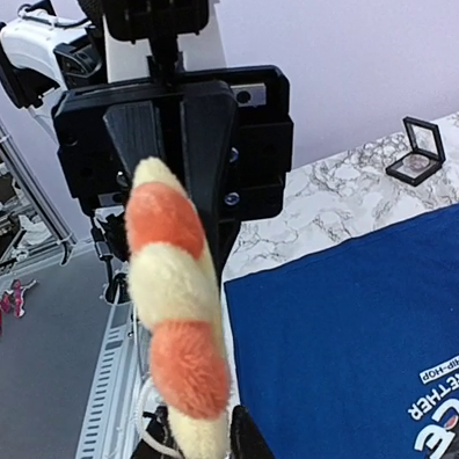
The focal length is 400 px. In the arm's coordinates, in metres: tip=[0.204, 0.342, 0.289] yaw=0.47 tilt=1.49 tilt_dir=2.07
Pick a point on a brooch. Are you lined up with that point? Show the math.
Brooch: pixel (170, 313)
Where the gripper would land, going straight down: below the picture
Offset right in the picture ~ 0.014 m
Offset up in the picture ~ -0.007 m (measured parallel to the ground, though from here the point appears above the landing spot)
Picture right, in the arm's axes = (cos(yaw), sin(yaw)) = (cos(0.47), sin(0.47)) = (0.892, 0.453)
Picture up, in the arm's axes = (-sin(yaw), cos(yaw)) = (-0.453, 0.892)
Move = offset right * picture right + offset up * picture up = 0.014 * (0.892, 0.453) + (-0.007) * (-0.453, 0.892) = (0.016, 0.000) m
Target = tip + move = (0.204, 0.342) + (0.016, 0.000) = (0.220, 0.342) m
Distance to move = sqrt(0.016**2 + 0.000**2) = 0.016 m
Lined up (within 0.02 m)? 0.016 < 0.02, so yes
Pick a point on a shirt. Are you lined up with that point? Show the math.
Shirt: pixel (379, 325)
Where the gripper would land, going straight down: below the picture
Offset right in the picture ~ 0.102 m
Offset up in the picture ~ 0.217 m
Picture right, in the arm's axes = (cos(yaw), sin(yaw)) = (cos(0.47), sin(0.47)) = (0.892, 0.453)
Picture up, in the arm's axes = (-sin(yaw), cos(yaw)) = (-0.453, 0.892)
Move = offset right * picture right + offset up * picture up = 0.102 * (0.892, 0.453) + 0.217 * (-0.453, 0.892) = (-0.007, 0.240) m
Target = tip + move = (0.204, 0.342) + (-0.007, 0.240) = (0.197, 0.582) m
Distance to move = sqrt((-0.007)**2 + 0.240**2) = 0.240 m
Lined up (within 0.02 m)? 0.240 >= 0.02, so no
